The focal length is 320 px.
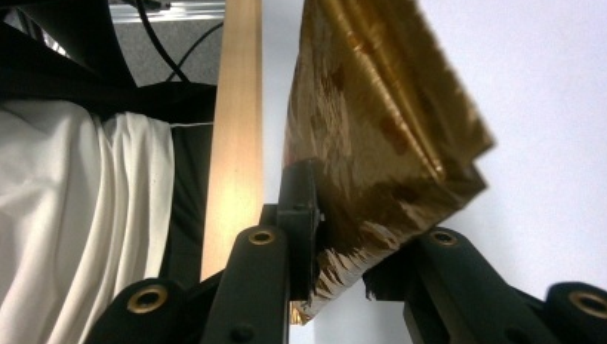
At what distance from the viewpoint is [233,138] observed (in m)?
0.326

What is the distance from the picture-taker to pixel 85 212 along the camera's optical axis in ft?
0.947

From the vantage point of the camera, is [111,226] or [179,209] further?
[179,209]

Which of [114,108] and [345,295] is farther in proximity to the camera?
[114,108]

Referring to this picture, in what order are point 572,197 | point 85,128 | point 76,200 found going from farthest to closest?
point 85,128, point 76,200, point 572,197

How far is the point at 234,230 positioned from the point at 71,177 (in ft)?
0.529

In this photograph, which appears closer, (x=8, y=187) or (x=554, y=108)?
(x=8, y=187)

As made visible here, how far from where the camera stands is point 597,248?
24.7 centimetres

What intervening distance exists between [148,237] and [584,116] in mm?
420

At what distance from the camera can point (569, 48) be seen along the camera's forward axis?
1.060 ft

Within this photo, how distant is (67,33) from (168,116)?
0.488 feet

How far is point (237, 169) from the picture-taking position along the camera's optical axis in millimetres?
311

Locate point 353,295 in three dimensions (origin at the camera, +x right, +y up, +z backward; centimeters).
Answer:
(3.8, -9.4, -24.3)

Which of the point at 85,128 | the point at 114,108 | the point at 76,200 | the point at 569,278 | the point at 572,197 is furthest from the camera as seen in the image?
the point at 114,108

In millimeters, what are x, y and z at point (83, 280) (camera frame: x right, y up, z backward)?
(-182, -90, -262)

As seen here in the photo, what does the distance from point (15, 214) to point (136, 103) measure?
6.49 inches

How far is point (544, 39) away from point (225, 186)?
35.4 centimetres

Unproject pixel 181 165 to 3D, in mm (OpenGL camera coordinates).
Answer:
(-134, 7, -352)

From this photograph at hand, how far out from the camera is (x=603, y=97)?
0.980ft

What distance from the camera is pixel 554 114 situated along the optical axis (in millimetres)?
295

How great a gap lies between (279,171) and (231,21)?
22.2 centimetres

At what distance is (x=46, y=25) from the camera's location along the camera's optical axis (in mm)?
369

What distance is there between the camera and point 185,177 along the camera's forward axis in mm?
346
